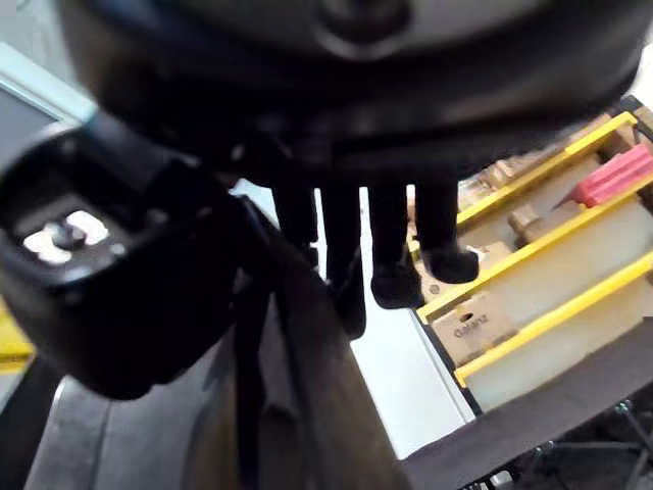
what is distance of the point at x=188, y=411 to the camera
[centimeters] 6.4 centimetres
Which would the camera see as farther away: the point at x=292, y=374 or the point at x=416, y=198? The point at x=416, y=198
Say how far the point at x=188, y=411 is from the point at x=317, y=428. [centimeters] 2.8 centimetres
Has the point at x=230, y=439 got more than 9 centimetres of space between it and the camera? (yes/no) No
